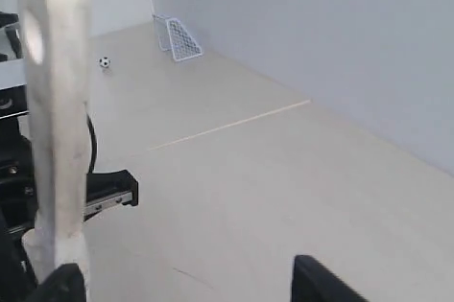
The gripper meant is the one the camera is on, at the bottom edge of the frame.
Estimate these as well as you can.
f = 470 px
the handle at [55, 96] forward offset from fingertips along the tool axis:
13 mm
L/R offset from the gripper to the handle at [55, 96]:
left by 31 mm
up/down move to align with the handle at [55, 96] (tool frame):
up by 48 mm
